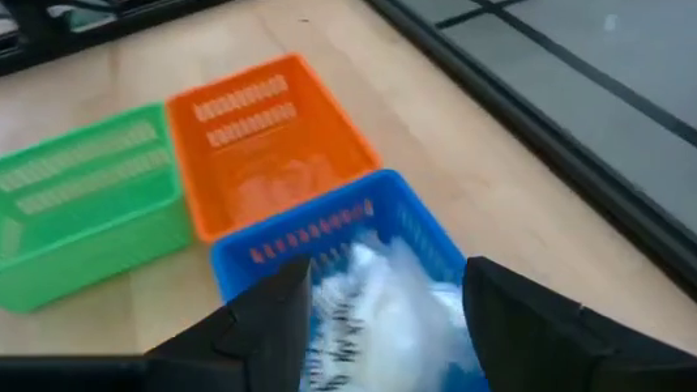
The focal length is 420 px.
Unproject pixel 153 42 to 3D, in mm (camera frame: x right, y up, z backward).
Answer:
(-235, 185, -507)

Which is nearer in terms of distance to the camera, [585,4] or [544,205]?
[544,205]

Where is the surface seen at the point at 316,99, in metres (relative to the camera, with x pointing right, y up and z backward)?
(-0.024, 0.072, -0.322)

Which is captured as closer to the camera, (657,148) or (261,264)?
(261,264)

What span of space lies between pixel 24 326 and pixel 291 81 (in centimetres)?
25.6

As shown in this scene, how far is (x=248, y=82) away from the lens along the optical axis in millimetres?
338

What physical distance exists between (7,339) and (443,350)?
0.279m

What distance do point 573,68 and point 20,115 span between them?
1.765 meters

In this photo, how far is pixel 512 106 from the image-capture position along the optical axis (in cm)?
32.7

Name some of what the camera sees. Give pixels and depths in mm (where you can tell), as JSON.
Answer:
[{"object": "blue basket", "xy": [355, 243]}, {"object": "white packets", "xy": [380, 333], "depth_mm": 186}]

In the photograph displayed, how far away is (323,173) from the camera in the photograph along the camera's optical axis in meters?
0.323

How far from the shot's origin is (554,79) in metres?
1.623

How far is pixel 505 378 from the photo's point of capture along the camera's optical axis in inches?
3.27

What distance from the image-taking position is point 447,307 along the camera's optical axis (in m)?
0.191

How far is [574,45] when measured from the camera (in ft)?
5.737

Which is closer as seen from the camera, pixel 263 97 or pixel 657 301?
pixel 657 301

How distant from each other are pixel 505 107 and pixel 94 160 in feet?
1.051

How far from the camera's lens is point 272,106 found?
1.160 feet
